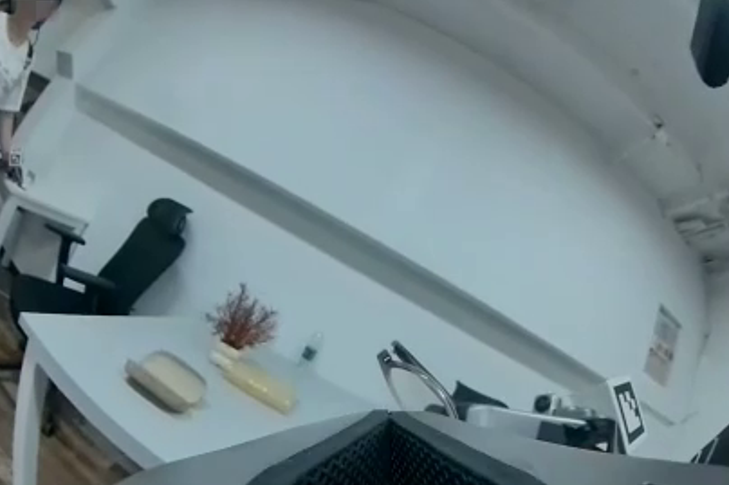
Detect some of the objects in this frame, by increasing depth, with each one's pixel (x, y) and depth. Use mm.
1. beige plastic container: [165, 375]; 498 mm
2. yellow bottle: [246, 375]; 743 mm
3. red dried plant: [240, 321]; 785 mm

